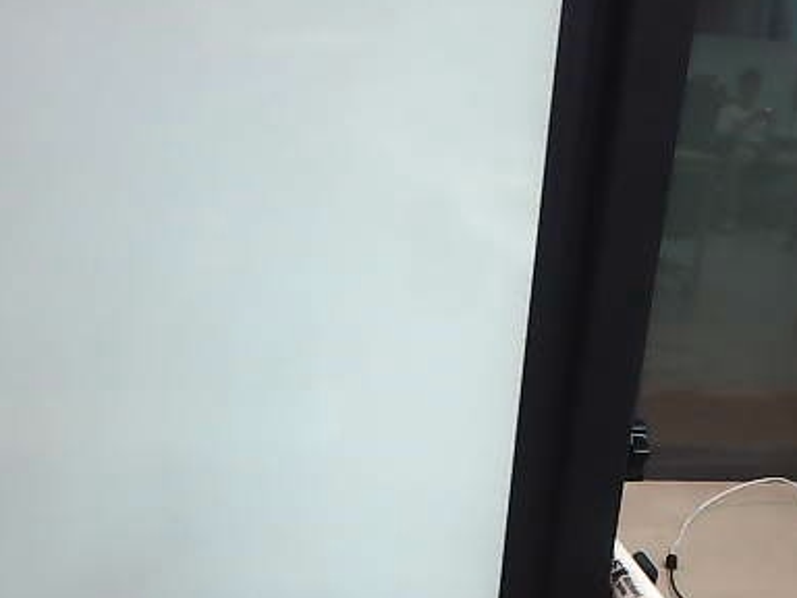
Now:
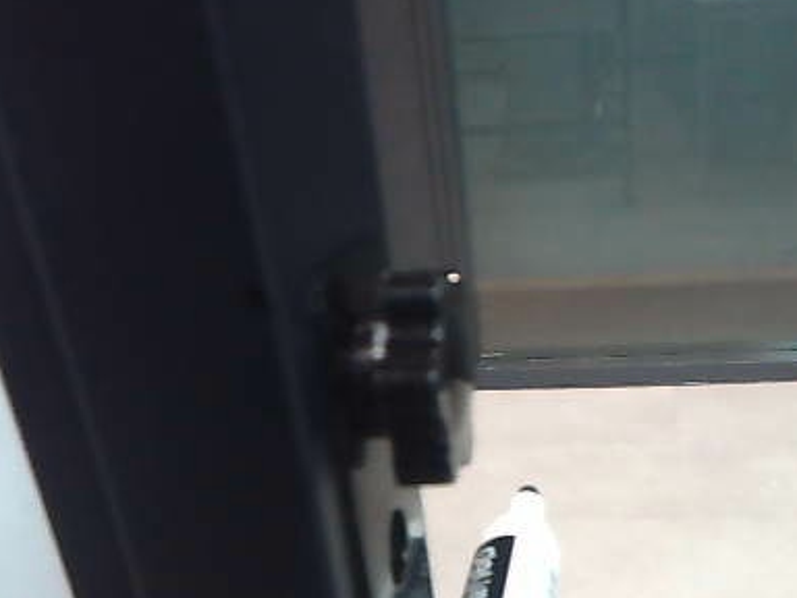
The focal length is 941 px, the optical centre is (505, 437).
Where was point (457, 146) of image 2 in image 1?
hidden
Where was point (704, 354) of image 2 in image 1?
hidden
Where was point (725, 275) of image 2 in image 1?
hidden
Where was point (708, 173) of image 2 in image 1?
hidden
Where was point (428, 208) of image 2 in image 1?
hidden
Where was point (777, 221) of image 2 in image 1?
hidden
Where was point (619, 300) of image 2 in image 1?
hidden
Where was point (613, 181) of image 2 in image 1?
hidden
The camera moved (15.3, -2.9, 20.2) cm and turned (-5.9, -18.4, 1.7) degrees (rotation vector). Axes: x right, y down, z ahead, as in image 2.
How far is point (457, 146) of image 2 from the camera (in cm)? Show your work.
Same point in image 1: hidden, so can't triangulate
Depth ≈ 200.1 cm
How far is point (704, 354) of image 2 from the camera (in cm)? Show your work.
Same point in image 1: hidden, so can't triangulate
Depth ≈ 220.5 cm
